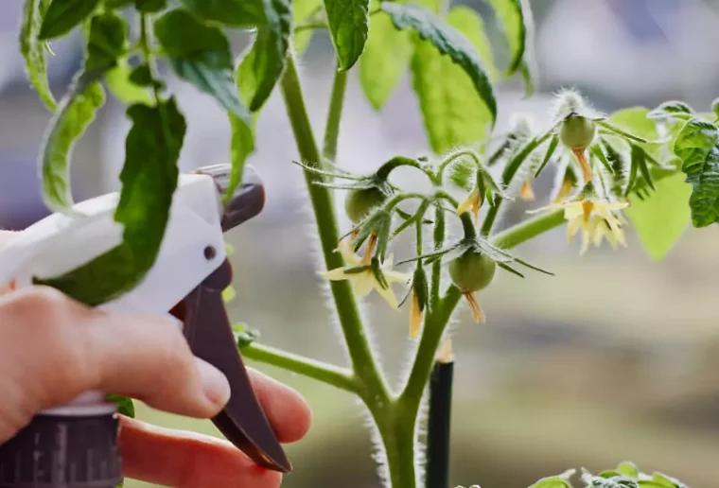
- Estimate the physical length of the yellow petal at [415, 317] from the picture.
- roughly 0.012 metres
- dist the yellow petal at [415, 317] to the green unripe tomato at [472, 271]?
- roughly 0.022 metres
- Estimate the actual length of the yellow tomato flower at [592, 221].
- roughly 0.026 metres
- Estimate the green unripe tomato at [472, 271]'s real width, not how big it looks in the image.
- roughly 0.012 metres
